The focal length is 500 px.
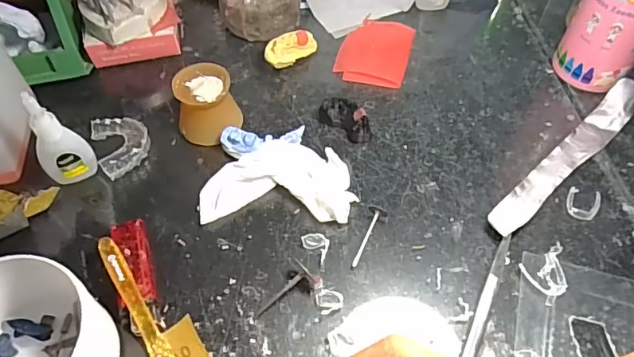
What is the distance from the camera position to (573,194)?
0.376 metres

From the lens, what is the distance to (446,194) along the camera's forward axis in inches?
14.98

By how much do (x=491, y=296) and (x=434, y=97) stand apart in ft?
0.602

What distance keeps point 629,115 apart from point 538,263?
0.170 m

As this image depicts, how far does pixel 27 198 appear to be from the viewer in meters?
0.365

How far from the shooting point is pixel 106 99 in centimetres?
45.3

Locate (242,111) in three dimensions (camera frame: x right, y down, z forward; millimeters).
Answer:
(-64, -58, 428)

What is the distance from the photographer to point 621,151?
40.3 centimetres

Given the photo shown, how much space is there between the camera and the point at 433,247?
0.356 metres

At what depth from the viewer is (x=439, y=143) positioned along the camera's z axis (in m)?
0.409

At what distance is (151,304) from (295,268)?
9.6 cm

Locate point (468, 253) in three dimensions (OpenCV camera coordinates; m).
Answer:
(0.107, 0.053, 0.352)

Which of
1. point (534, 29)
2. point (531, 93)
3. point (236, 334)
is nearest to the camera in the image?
point (236, 334)

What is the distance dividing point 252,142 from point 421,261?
15.5 centimetres

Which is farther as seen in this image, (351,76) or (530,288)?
(351,76)

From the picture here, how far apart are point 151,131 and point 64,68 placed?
0.096 meters

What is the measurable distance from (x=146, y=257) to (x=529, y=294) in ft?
0.846

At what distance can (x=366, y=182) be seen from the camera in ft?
1.271

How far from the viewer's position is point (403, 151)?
40.5 centimetres

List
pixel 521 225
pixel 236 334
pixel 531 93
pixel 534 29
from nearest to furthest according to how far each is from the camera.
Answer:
1. pixel 236 334
2. pixel 521 225
3. pixel 531 93
4. pixel 534 29

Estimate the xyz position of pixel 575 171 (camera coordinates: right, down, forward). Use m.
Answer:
(0.200, -0.005, 0.387)

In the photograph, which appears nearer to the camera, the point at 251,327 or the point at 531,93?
the point at 251,327

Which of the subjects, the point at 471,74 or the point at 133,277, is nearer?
the point at 133,277
